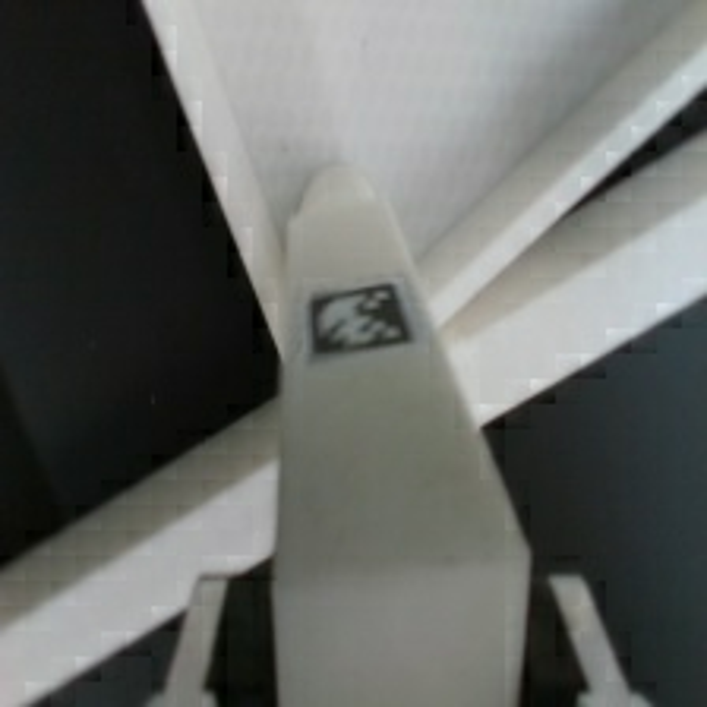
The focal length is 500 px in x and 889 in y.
Checking the surface at (x=598, y=519) against the surface at (x=45, y=279), the one with less depth is the surface at (x=45, y=279).
In the real scene, the surface at (x=64, y=569) and the surface at (x=525, y=478) are separated by 18.8 cm, point to point.
The depth of the surface at (x=64, y=569) is 19.3 cm.
